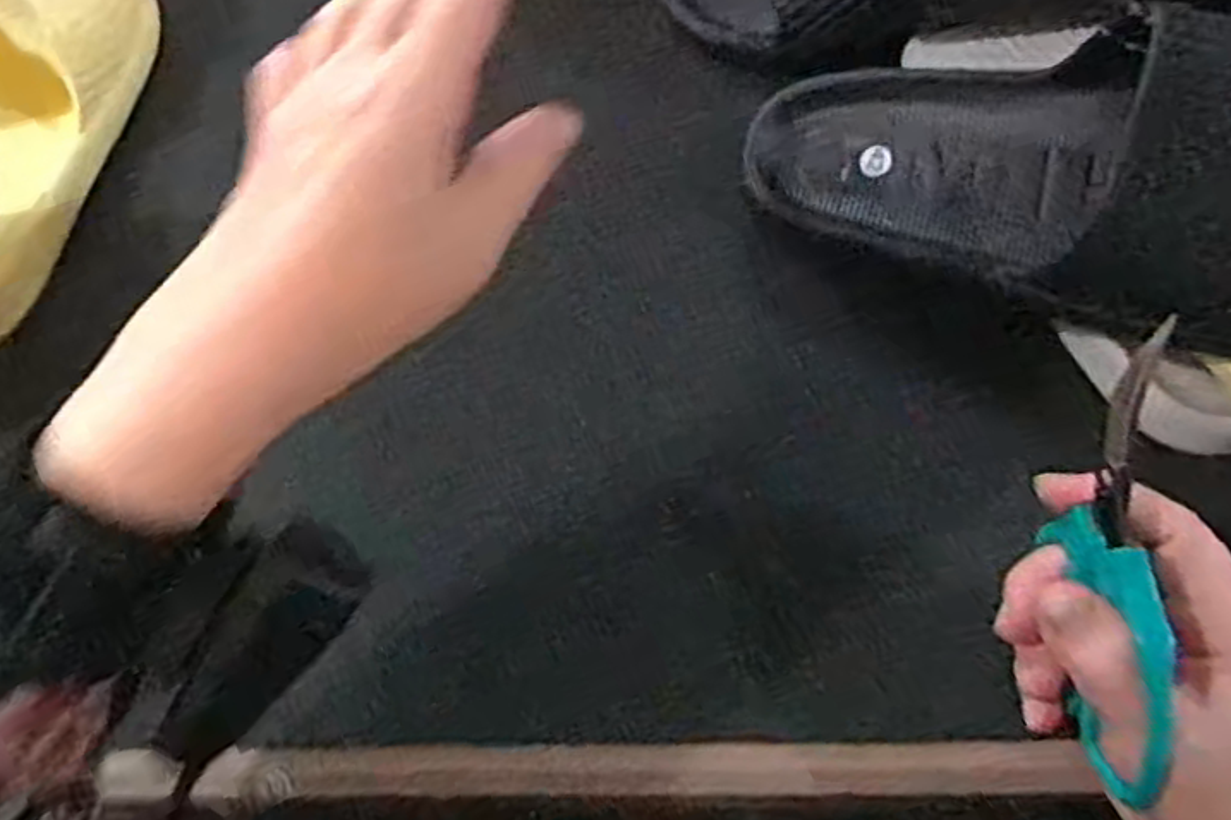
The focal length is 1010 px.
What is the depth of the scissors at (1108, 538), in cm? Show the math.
Edges: (1145, 337), (1145, 811)
Physical size across the view ≈ 15.2 cm
Size in the image = 811 − 337 = 474 px
Distance from the camera = focal length × physical size / size in the image = 1010 × 15.2 / 474 = 32.4 cm
